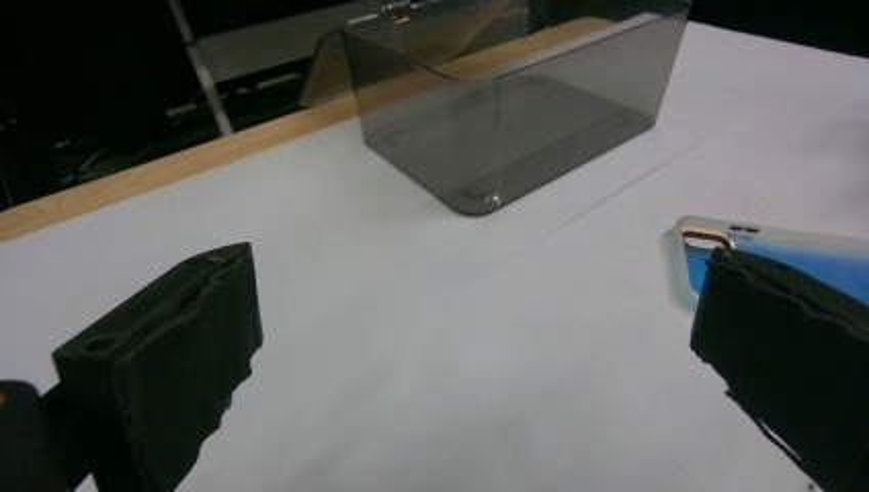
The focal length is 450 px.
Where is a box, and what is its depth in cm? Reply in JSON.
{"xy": [509, 87], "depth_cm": 26.1}
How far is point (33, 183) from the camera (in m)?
1.321
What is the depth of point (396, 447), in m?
0.201
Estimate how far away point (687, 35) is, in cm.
56.4
